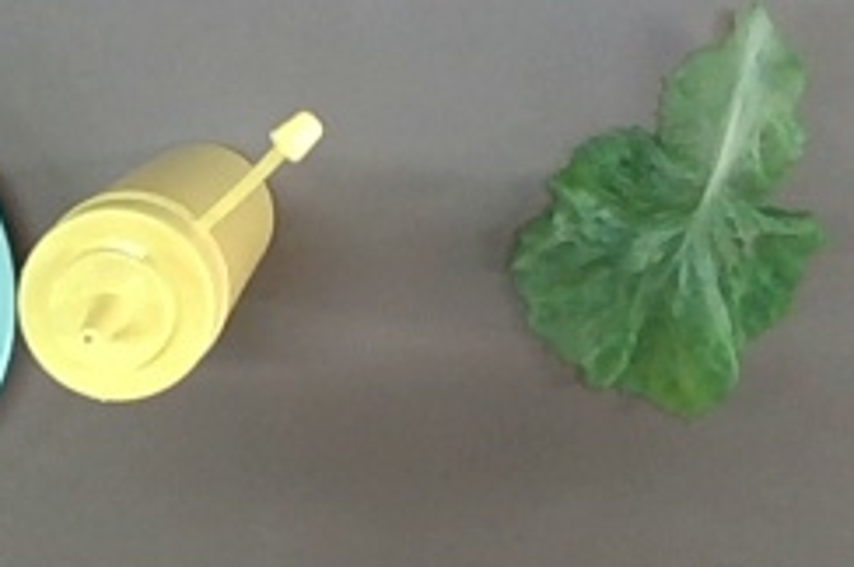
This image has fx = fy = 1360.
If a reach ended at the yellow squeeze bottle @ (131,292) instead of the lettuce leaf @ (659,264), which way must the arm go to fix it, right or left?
Right
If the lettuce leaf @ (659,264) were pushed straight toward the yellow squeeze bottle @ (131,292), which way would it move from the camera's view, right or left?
Left
